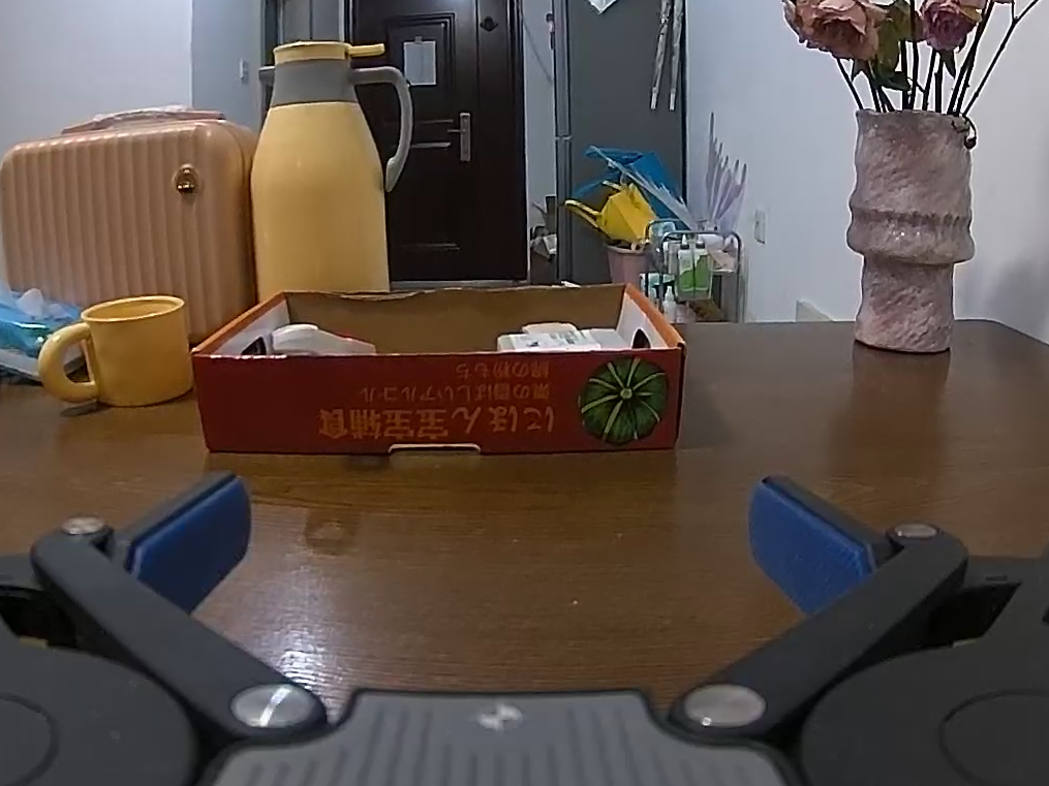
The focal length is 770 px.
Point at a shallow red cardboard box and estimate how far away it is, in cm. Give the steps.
Location: (438, 382)
Opposite edges: (196, 376), (683, 366)
Span in pixels = sqrt((683 - 196)^2 + (376 - 366)^2) = 487 px
Actual span: about 32.8 cm
Depth = focal length * actual span / span in pixels = 770 * 32.8 / 487 = 51.9 cm
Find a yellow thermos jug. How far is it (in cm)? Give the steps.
Location: (318, 177)
Opposite edges: (318, 290), (341, 42)
Span in pixels = sqrt((341 - 318)^2 + (290 - 42)^2) = 249 px
Actual span: about 25.6 cm
Depth = focal length * actual span / span in pixels = 770 * 25.6 / 249 = 79.2 cm
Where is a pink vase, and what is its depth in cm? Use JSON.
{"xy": [909, 205], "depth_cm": 66.9}
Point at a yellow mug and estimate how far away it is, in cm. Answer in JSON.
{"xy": [134, 340], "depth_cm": 59.3}
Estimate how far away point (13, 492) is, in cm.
42.8
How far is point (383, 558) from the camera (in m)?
0.378
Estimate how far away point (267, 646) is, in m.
0.301
